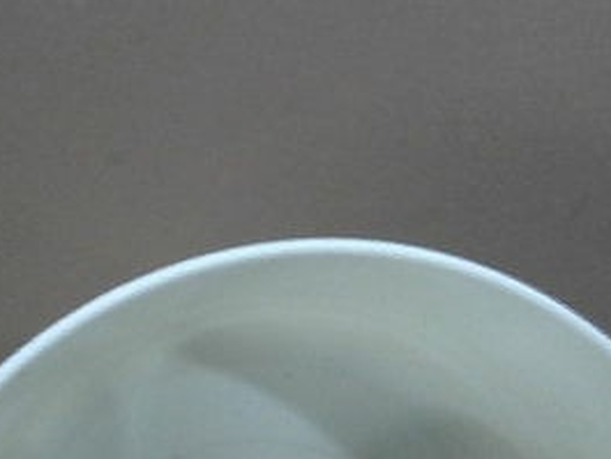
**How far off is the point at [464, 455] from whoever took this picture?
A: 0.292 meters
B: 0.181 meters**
B

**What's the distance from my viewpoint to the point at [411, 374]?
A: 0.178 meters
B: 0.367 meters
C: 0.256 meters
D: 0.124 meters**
A

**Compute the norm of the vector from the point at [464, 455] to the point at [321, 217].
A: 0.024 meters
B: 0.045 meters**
B

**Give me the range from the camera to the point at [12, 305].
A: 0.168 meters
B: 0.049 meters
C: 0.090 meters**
A

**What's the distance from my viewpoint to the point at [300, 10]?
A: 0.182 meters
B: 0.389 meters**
A

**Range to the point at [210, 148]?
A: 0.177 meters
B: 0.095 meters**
A

